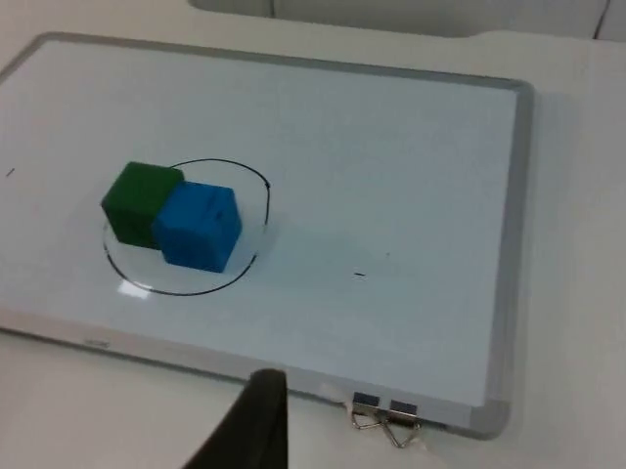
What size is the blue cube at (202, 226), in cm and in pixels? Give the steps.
Real size: about 7.2 cm
Edge pixels: (156, 218), (240, 233)
Apparent size = sqrt((240 - 156)^2 + (233 - 218)^2) = 85 px
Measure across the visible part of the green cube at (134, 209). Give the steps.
Real size: about 6.9 cm
Edge pixels: (122, 242), (152, 165)
Apparent size = sqrt((152 - 122)^2 + (242 - 165)^2) = 83 px
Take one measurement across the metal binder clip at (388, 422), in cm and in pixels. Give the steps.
Real size: about 4.6 cm
Edge pixels: (351, 414), (419, 429)
Apparent size = sqrt((419 - 351)^2 + (429 - 414)^2) = 70 px
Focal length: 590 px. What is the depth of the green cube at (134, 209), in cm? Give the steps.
Depth = focal length * real size / apparent size = 590 * 6.9 / 83 = 49.0 cm
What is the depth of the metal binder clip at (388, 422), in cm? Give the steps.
Depth = focal length * real size / apparent size = 590 * 4.6 / 70 = 38.8 cm
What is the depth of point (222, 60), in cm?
68.4
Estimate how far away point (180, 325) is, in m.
0.455
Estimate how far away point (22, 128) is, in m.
0.628
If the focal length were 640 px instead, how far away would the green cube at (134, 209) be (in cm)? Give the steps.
Depth = focal length * real size / apparent size = 640 * 6.9 / 83 = 53.2 cm
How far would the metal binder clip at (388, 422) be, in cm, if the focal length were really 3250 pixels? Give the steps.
Depth = focal length * real size / apparent size = 3250 * 4.6 / 70 = 213.6 cm
